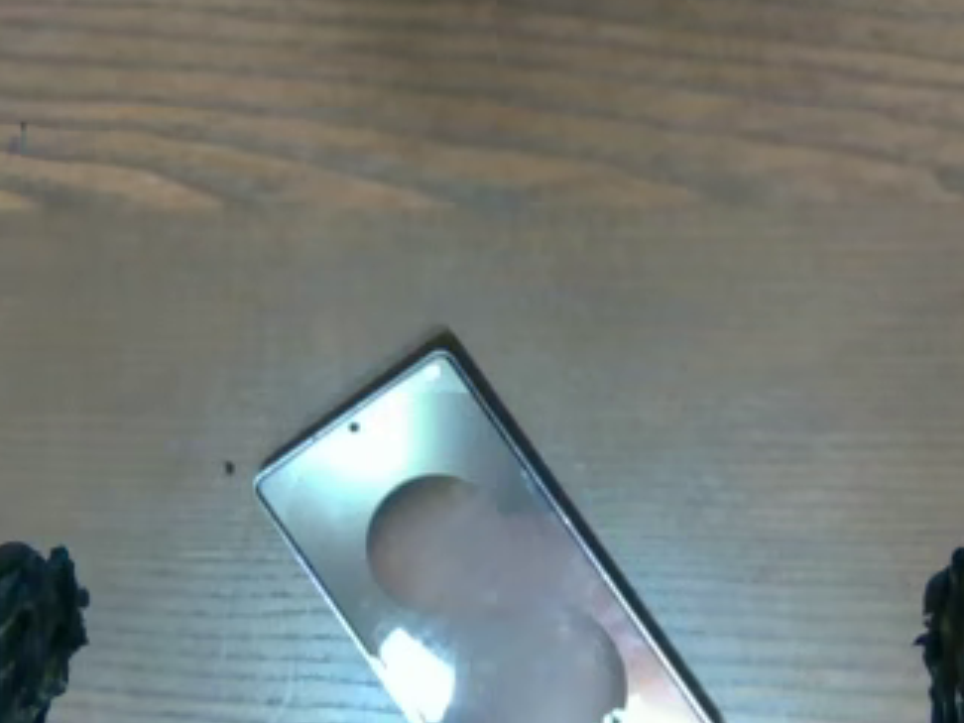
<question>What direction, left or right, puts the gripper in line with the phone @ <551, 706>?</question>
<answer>right</answer>
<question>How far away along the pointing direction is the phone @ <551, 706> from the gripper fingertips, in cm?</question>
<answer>14.1</answer>
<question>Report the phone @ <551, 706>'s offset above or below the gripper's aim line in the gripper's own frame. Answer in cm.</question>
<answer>down 18.8</answer>
